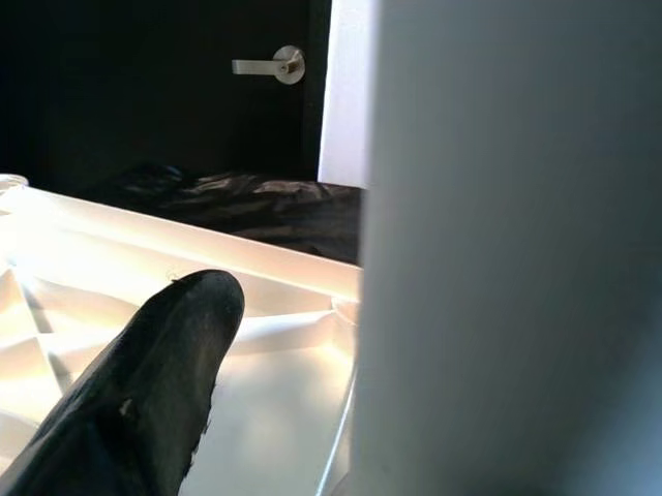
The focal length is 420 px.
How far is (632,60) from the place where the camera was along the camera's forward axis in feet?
0.26

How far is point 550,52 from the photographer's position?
91mm

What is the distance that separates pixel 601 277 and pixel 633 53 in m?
0.05

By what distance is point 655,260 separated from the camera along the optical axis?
0.191 ft

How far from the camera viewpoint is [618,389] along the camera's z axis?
0.06m

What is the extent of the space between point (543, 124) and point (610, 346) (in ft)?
0.17

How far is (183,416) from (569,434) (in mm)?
63

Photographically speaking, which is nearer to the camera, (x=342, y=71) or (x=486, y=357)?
(x=486, y=357)

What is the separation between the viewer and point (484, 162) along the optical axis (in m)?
0.07

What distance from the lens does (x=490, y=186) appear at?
0.07 metres

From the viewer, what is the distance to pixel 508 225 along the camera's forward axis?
0.226 ft

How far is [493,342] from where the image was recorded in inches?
2.90

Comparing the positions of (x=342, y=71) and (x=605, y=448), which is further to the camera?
(x=342, y=71)

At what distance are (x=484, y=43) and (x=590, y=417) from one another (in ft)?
0.29

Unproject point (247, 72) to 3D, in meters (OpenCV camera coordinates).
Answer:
(-0.141, -0.292, 0.716)

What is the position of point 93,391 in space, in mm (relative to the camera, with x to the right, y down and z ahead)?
(-34, 22, 60)

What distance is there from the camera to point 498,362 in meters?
0.07

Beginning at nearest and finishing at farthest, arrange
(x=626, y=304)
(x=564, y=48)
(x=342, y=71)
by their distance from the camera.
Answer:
(x=626, y=304) → (x=564, y=48) → (x=342, y=71)

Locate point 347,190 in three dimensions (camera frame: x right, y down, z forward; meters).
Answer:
(0.027, -0.082, 0.656)

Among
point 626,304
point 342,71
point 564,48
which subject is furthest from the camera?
point 342,71

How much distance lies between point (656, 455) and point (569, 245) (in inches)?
1.39

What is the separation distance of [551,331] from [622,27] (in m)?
0.06
